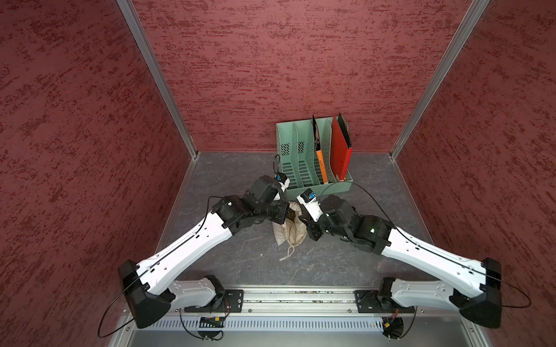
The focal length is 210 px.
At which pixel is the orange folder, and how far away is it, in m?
(315, 128), 0.907 m
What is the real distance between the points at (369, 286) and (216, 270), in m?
0.59
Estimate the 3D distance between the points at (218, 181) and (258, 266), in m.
0.48
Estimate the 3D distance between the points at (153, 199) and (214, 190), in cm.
26.2
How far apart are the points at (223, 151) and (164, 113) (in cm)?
37.8
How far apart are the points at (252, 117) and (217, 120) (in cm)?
18.9
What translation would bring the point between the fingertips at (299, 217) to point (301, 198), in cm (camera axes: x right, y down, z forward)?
-0.1, -7.7, -9.3
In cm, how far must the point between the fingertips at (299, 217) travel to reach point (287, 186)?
13.1
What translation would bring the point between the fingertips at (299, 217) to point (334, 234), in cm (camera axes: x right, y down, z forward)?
8.6, 1.5, -13.9
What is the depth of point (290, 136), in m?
1.05
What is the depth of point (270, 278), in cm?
80.6
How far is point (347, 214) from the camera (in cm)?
50.9
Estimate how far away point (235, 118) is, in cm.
108.6
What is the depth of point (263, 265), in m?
0.84
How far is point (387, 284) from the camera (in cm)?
67.1
